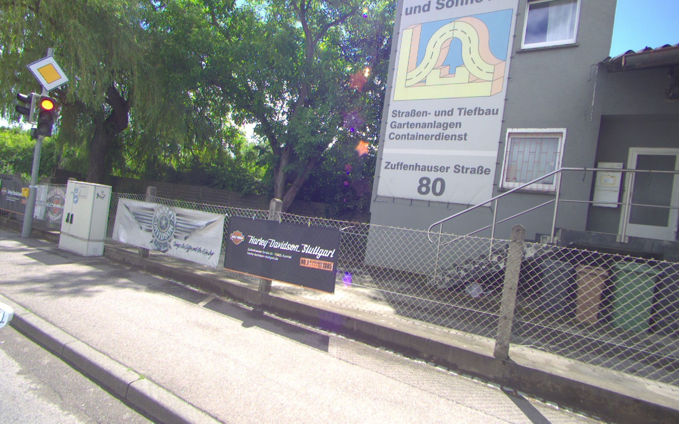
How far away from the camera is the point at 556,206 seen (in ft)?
25.3

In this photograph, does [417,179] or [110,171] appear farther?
[110,171]

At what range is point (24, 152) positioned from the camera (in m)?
29.4

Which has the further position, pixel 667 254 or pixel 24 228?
pixel 24 228

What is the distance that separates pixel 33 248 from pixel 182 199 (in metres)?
11.4

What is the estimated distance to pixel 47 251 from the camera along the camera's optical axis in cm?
684

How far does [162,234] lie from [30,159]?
3264 centimetres

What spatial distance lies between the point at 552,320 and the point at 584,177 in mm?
3484

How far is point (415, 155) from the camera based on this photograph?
937 cm

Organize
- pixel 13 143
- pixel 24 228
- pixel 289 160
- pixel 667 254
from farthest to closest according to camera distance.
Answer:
pixel 13 143 > pixel 289 160 > pixel 24 228 > pixel 667 254

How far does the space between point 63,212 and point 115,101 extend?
1209 centimetres

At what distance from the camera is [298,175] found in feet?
53.5

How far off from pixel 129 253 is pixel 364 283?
4.67 m

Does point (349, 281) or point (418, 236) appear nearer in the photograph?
point (349, 281)

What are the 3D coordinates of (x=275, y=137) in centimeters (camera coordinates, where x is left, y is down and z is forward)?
(326, -400, 1730)

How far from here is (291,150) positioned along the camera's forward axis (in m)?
16.3

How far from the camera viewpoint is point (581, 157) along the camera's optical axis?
7565 millimetres

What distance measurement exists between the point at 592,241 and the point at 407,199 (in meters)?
4.32

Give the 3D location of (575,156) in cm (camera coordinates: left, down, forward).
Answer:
(-511, -137, 762)

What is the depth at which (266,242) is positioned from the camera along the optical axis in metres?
4.94

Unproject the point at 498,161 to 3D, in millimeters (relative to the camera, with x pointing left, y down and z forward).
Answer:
(-3769, -1379, 8364)

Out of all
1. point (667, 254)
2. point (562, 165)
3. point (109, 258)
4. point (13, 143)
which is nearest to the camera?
point (667, 254)

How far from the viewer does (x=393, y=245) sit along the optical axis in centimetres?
952
